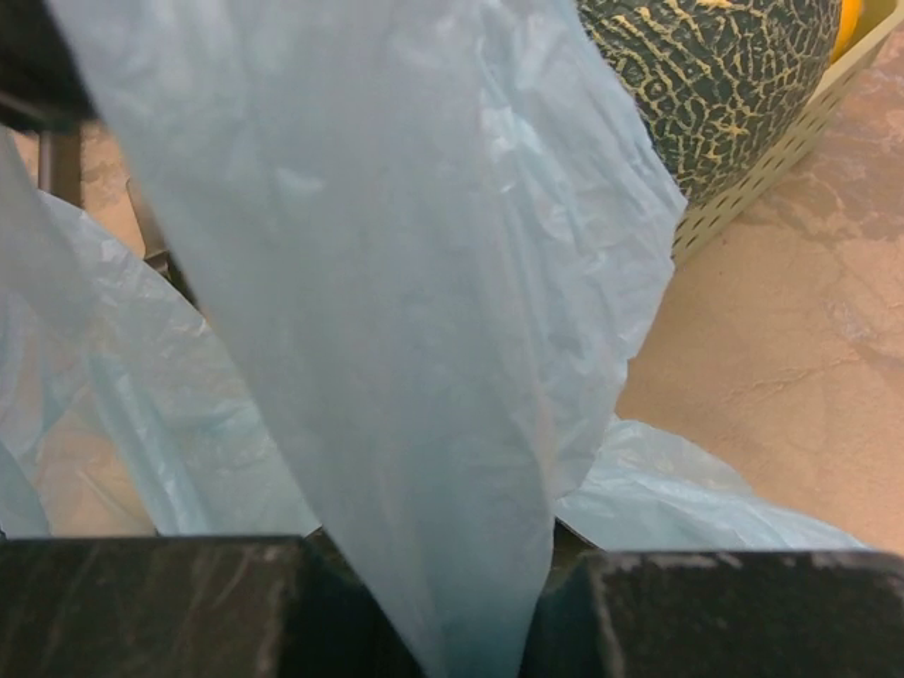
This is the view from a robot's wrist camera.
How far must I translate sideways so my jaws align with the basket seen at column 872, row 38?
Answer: 16.5 centimetres to the right or so.
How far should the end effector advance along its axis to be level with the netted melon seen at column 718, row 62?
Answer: 6.6 centimetres.
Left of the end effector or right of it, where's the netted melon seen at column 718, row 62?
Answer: I'd say right.
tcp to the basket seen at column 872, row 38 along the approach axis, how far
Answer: Roughly 16.8 centimetres.
